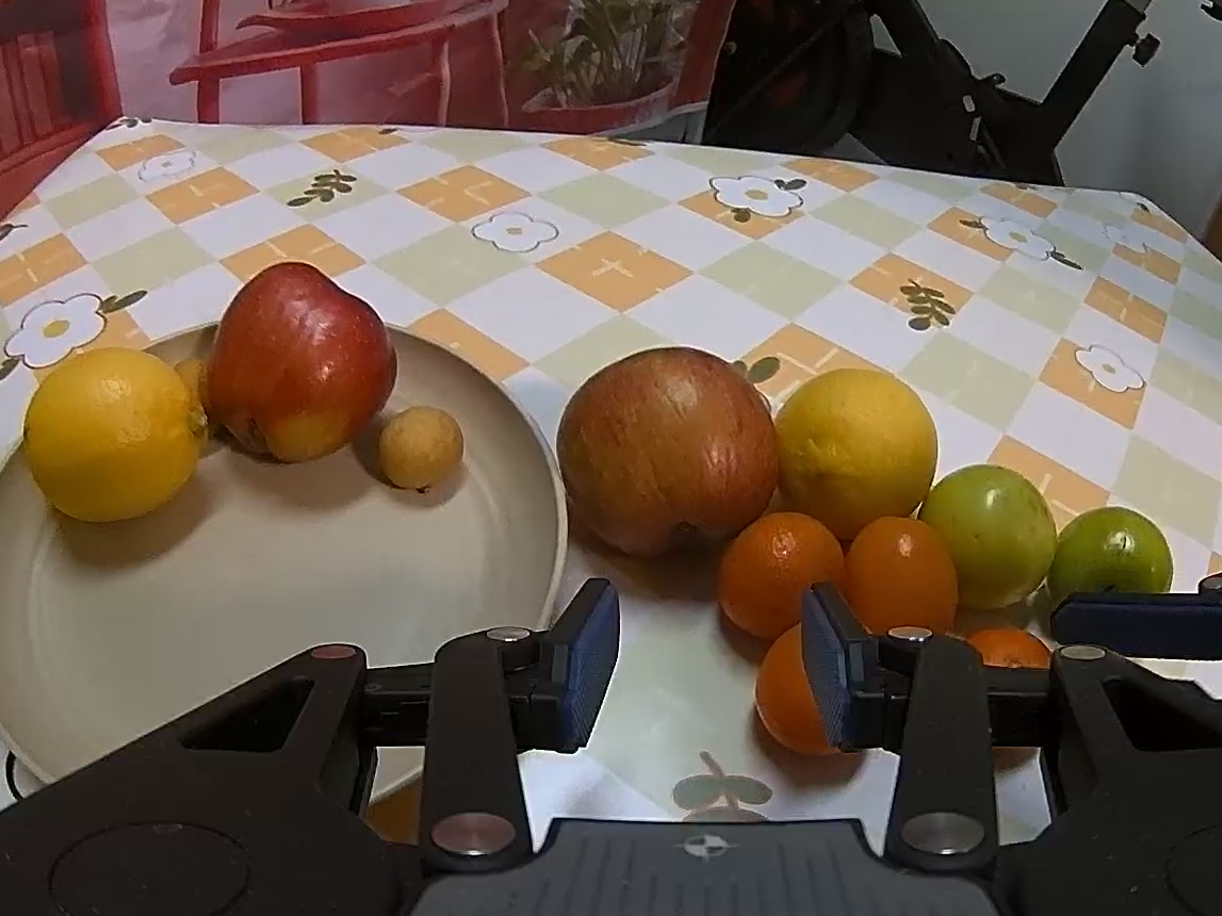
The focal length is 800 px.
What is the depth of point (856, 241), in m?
0.444
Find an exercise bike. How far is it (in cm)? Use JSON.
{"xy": [803, 72], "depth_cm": 135.8}
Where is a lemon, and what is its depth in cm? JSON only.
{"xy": [116, 424], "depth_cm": 18.3}
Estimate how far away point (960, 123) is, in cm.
121.4
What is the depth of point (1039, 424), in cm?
34.0
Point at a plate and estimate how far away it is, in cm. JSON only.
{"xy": [98, 631], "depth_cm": 17.5}
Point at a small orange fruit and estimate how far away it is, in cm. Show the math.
Position in the image: (779, 554)
Opposite edges: (728, 617), (823, 525)
Span in the image = √((823 − 728)² + (617 − 525)²) = 132 px
Physical span ≈ 3.8 cm
Depth = focal length × physical span / span in the image = 800 × 3.8 / 132 = 23.0 cm
